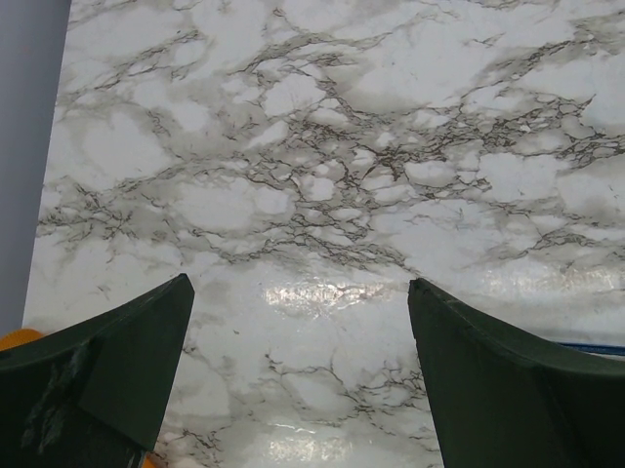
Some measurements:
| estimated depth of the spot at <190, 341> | 13 inches |
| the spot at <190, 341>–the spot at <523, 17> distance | 16 inches |
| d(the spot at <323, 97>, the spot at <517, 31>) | 7 inches |
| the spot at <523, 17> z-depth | 13 inches |
